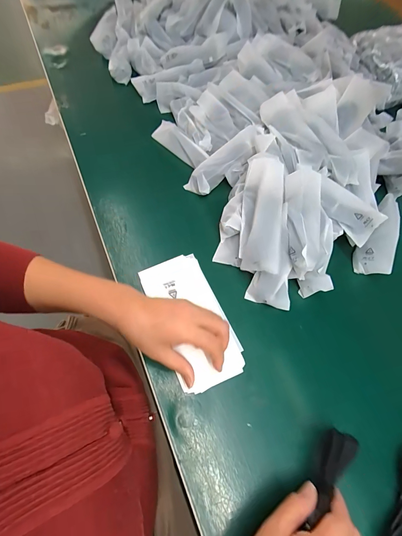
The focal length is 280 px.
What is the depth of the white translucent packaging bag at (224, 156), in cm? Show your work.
Edge pixels: (185, 190), (257, 129)
Physical size ≈ 15.7 cm
Apparent size = √((257 - 185)² + (190 - 129)²) = 94 px
Depth = focal length × physical size / apparent size = 280 × 15.7 / 94 = 46.8 cm
